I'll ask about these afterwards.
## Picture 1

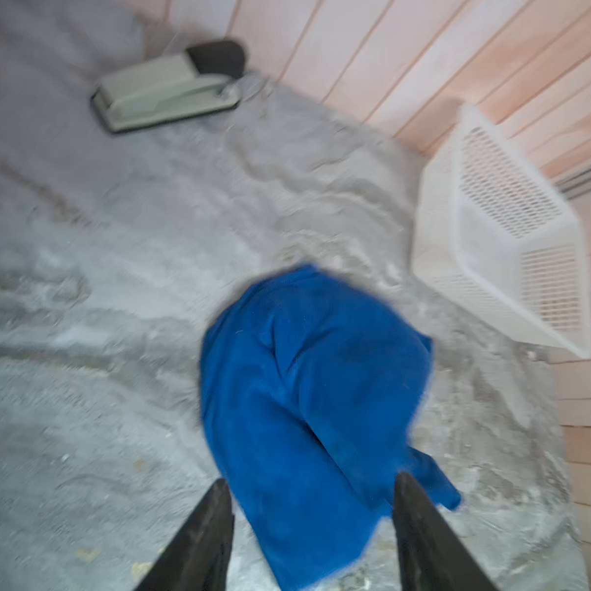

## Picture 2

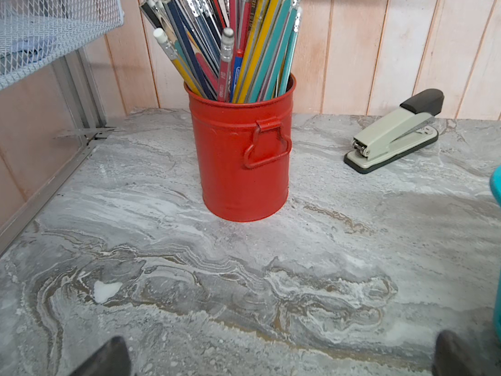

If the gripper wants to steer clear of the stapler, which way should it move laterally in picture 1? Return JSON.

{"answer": "right"}

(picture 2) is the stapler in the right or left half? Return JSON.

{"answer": "right"}

